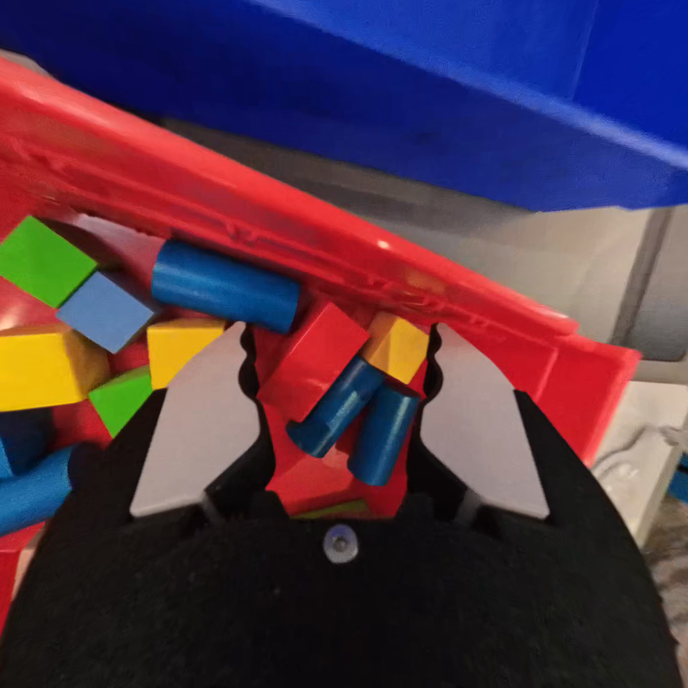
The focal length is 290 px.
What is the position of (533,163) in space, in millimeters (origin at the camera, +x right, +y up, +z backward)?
(74, 70, -112)

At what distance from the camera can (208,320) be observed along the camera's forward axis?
0.15 m

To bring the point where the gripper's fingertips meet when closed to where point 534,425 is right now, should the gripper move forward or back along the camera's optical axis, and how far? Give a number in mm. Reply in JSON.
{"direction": "back", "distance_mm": 67}

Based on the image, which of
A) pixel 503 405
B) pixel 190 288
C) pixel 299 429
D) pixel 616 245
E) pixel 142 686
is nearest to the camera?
pixel 142 686

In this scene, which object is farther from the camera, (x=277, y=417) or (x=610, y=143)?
(x=277, y=417)

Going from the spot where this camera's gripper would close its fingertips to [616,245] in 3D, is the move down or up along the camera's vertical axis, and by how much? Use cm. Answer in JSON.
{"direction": "up", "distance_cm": 6.9}

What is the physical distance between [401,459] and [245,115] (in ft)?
0.66

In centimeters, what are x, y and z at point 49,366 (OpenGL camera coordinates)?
(-11.7, -0.9, -11.5)

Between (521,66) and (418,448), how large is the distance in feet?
0.76

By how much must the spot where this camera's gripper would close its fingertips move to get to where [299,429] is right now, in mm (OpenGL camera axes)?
(-23, -55, -11)

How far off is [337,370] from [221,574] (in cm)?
10.6

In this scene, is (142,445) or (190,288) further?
(190,288)

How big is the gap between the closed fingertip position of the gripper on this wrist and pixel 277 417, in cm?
8.0

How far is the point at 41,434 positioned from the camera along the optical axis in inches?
5.44

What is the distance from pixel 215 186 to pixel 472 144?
9.4cm

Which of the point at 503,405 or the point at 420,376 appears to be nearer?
the point at 503,405

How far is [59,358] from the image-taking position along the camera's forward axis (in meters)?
0.12

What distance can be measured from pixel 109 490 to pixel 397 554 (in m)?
0.06

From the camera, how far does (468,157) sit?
0.387 feet

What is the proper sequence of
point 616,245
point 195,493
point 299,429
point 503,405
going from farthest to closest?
point 616,245 > point 299,429 > point 503,405 > point 195,493

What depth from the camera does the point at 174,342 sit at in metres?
0.13

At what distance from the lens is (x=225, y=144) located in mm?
141

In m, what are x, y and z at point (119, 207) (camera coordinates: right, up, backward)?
(-0.075, 0.045, -0.096)

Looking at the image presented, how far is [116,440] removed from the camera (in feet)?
0.23

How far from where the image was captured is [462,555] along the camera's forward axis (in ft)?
0.16

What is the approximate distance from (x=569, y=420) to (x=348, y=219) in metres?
0.12

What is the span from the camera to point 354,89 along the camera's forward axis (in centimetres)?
7.9
